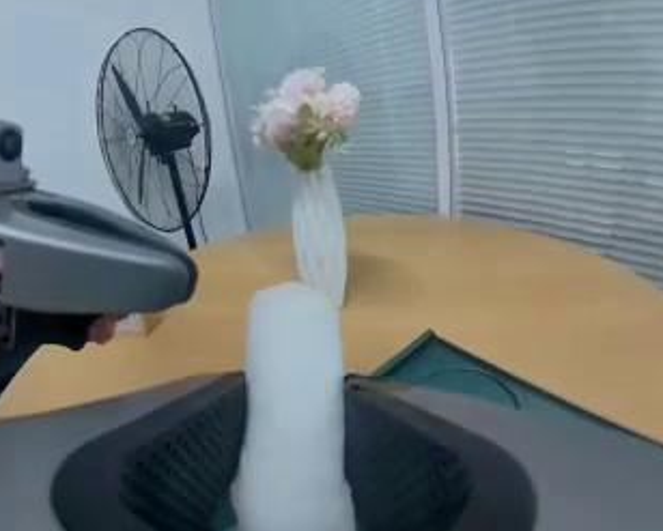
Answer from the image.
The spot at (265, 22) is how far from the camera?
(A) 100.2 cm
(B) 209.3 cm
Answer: A
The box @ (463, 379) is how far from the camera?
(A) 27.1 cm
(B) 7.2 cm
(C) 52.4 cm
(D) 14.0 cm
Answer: A
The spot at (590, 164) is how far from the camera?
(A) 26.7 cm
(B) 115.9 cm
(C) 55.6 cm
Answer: C
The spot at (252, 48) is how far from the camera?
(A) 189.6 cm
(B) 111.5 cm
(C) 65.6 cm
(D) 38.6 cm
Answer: B
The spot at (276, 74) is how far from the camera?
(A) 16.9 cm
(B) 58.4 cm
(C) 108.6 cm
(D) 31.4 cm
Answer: C
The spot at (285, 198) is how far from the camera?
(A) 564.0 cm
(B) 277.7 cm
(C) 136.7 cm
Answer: C
